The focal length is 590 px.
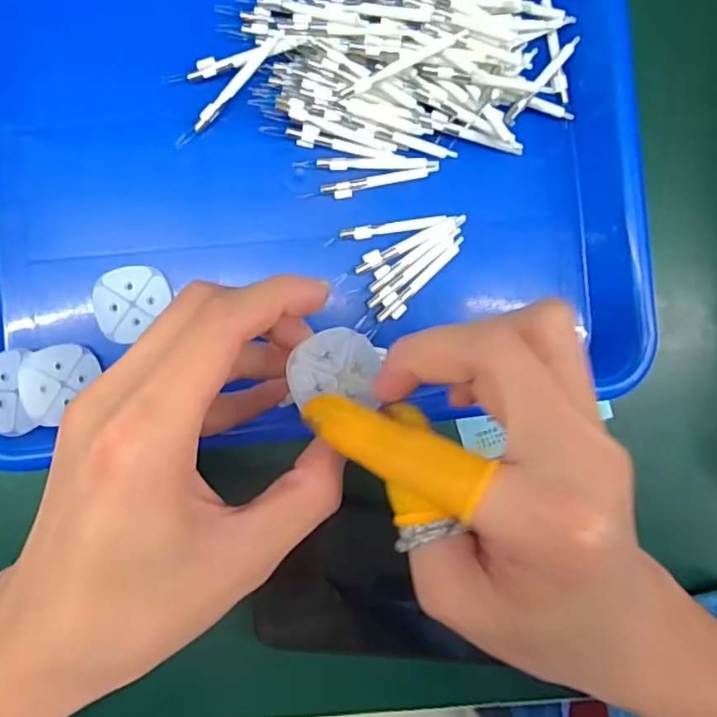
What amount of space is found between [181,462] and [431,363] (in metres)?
0.080

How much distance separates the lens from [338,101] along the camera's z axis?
270mm

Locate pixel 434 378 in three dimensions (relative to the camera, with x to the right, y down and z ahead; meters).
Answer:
(0.022, 0.005, 0.183)

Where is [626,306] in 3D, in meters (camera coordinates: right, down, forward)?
(0.133, -0.028, 0.311)

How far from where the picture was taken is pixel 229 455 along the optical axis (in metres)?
0.300

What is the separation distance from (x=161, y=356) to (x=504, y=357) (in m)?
0.100

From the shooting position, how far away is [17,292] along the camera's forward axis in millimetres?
262

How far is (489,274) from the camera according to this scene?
314 mm

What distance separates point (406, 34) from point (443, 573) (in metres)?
0.227

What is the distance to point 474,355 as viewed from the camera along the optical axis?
0.175 meters

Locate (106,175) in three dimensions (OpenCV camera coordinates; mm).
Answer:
(-120, -88, 267)

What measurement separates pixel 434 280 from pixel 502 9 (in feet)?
0.437

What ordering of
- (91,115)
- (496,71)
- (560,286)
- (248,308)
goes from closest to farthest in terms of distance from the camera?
(248,308), (91,115), (496,71), (560,286)

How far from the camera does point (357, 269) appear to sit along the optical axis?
0.965ft

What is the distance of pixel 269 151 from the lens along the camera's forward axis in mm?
282

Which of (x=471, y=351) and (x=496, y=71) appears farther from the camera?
(x=496, y=71)

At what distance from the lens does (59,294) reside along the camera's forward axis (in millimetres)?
267

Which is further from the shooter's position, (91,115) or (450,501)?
(91,115)

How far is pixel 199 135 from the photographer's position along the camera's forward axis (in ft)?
0.897

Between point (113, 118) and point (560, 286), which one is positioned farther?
point (560, 286)

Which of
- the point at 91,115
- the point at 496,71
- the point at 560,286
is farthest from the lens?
the point at 560,286

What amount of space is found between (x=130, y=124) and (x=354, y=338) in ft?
0.508

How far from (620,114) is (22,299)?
30.3cm
